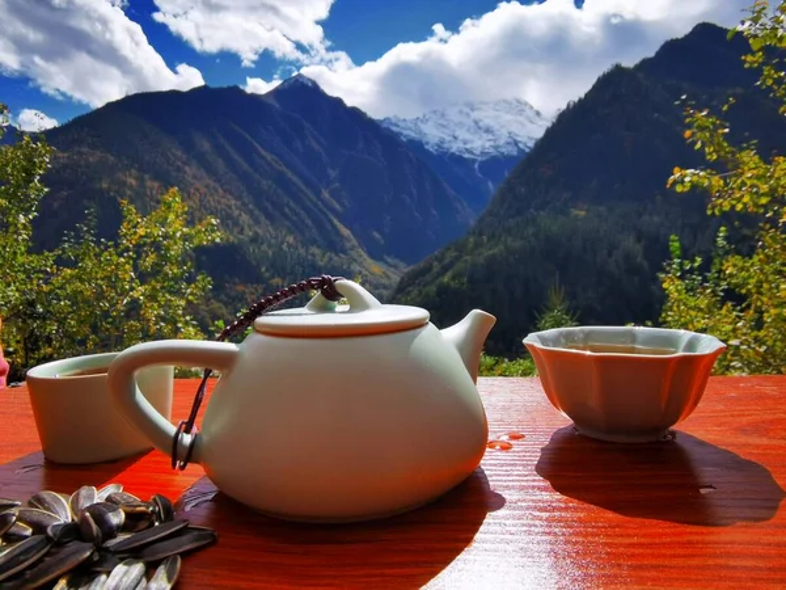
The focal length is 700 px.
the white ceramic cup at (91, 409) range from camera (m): 0.310
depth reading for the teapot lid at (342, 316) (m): 0.268
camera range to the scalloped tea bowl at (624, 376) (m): 0.312
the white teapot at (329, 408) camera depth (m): 0.244
